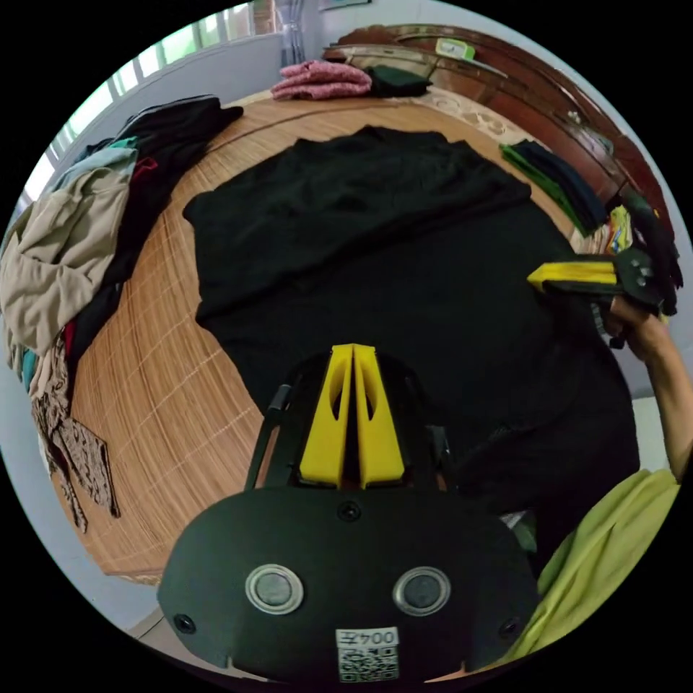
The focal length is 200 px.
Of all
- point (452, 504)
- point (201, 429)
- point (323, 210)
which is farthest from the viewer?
point (323, 210)

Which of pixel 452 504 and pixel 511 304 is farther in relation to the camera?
pixel 511 304

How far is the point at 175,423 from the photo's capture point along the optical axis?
0.589 feet

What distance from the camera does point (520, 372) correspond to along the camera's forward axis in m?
0.19

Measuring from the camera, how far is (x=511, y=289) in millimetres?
209

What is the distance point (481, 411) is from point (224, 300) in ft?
0.96

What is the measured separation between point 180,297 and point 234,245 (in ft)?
0.35

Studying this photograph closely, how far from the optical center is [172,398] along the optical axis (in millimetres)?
186

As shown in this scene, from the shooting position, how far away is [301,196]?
23.3 centimetres

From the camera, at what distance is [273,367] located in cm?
18.9

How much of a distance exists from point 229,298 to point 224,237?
0.353ft

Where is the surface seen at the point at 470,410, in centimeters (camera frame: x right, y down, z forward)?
(12.2, 5.8, 17.8)

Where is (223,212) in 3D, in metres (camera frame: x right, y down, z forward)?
(-0.191, -0.213, 0.231)

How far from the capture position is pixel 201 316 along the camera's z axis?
0.19 meters

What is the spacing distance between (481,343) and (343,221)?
212mm

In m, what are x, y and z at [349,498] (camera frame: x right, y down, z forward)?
(0.000, 0.041, 0.048)

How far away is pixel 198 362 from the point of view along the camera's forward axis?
19.9 cm

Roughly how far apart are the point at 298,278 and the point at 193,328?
0.483 feet

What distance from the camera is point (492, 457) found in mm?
172

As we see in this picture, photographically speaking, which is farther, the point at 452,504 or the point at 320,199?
the point at 320,199

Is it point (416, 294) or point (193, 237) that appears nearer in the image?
point (416, 294)

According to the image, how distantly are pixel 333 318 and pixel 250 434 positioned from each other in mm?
145

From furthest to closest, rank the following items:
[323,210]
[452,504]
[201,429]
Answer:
[323,210] > [201,429] > [452,504]
